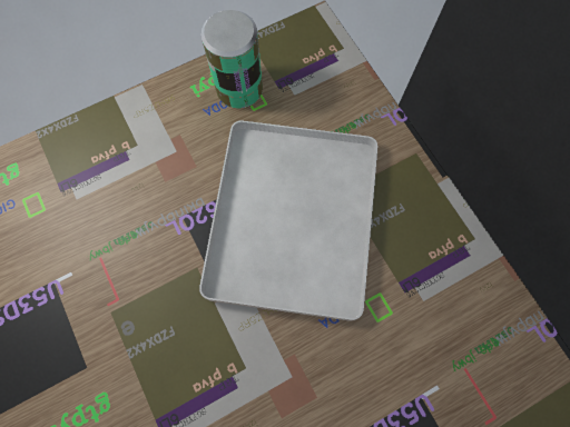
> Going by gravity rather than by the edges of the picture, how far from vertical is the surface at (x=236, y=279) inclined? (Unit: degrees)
Approximately 90 deg.
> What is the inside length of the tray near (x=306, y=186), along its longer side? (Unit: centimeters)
Approximately 23 centimeters.
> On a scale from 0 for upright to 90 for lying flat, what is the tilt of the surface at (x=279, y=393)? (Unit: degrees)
Approximately 90 deg.
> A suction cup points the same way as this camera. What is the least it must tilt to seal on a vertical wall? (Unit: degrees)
Approximately 73 deg.
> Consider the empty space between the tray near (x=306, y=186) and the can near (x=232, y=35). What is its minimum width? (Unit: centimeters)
Approximately 3 centimeters.
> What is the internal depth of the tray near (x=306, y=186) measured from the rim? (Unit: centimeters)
Approximately 2 centimeters.
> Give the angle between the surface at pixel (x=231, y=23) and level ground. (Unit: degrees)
Approximately 0 deg.
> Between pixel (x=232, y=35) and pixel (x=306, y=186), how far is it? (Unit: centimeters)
Approximately 21 centimeters.
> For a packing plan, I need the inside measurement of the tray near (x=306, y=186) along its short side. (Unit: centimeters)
Approximately 19 centimeters.
